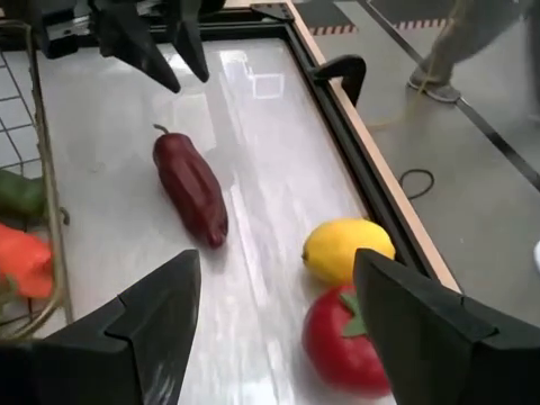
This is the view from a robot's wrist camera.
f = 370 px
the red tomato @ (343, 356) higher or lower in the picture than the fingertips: lower
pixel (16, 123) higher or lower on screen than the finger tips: higher
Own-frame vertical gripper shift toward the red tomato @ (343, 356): down
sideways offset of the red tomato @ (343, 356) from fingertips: right 2 inches
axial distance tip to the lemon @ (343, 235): 6 inches
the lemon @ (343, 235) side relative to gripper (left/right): right
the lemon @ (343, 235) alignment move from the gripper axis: right 2 inches and down 2 inches
